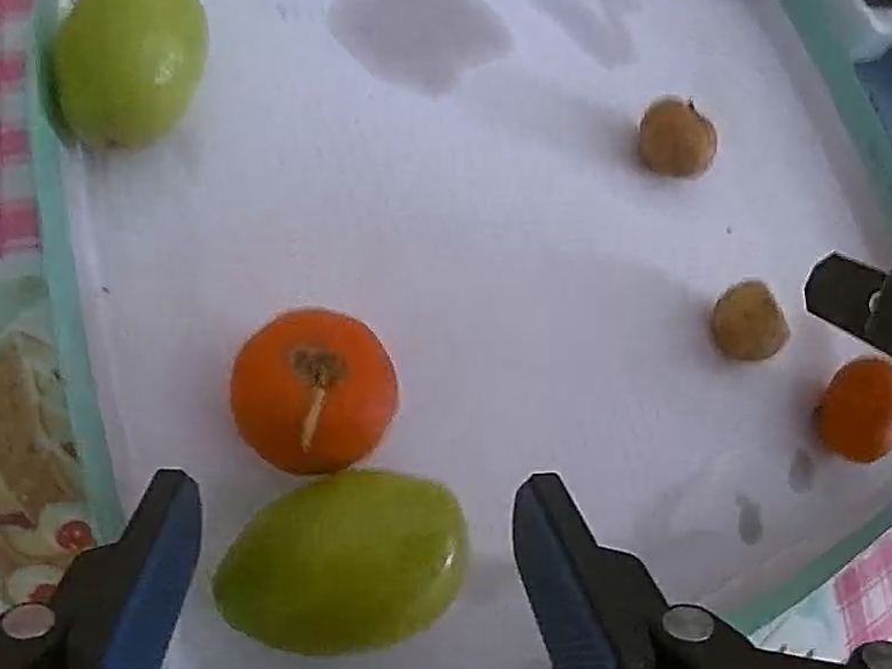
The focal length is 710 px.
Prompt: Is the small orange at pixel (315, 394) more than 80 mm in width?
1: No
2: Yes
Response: 1

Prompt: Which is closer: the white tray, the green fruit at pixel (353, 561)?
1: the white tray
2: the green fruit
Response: 2

